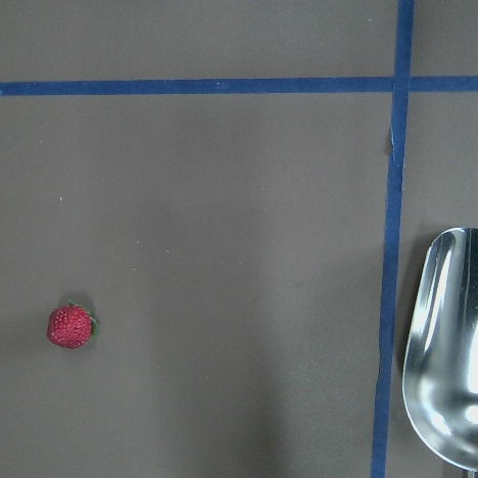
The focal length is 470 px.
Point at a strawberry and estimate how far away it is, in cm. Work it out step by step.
Location: (72, 324)
Edges: (50, 316), (90, 336)
Span in pixels = sqrt((90 - 50)**2 + (336 - 316)**2) = 45 px
True span ~ 3.2 cm
Distance = focal length * true span / span in pixels = 470 * 3.2 / 45 = 33.4 cm
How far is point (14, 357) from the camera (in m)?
0.372
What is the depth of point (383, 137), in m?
0.319
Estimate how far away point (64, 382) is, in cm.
36.9
